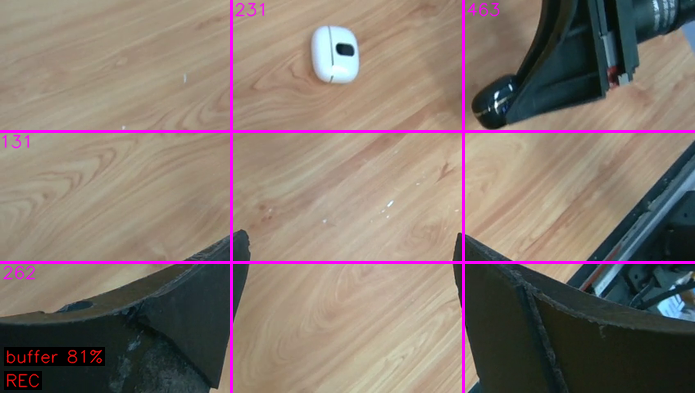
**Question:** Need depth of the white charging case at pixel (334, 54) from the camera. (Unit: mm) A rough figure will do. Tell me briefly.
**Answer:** The camera sees the white charging case at pixel (334, 54) at a depth of 327 millimetres.

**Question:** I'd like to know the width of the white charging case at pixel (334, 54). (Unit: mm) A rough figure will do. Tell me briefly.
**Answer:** The white charging case at pixel (334, 54) is approximately 43 millimetres in width.

